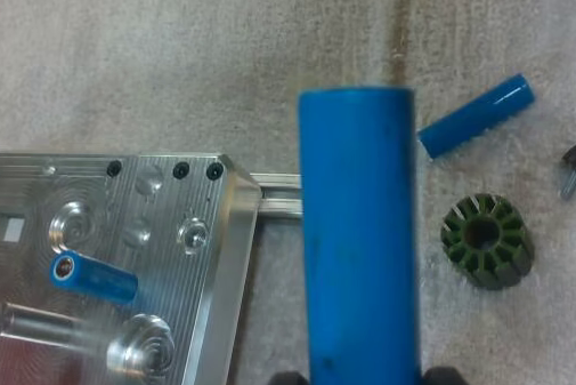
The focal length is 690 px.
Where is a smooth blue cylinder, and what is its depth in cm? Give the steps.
Pixel: (357, 133)
Edges: (305, 281), (415, 278)
Apparent span = √((415 − 305)² + (281 − 278)²) = 110 px
Actual span ≈ 1.4 cm
Distance = focal length × actual span / apparent span = 690 × 1.4 / 110 = 8.8 cm
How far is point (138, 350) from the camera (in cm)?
36.5
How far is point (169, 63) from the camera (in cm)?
49.6
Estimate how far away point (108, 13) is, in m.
0.533
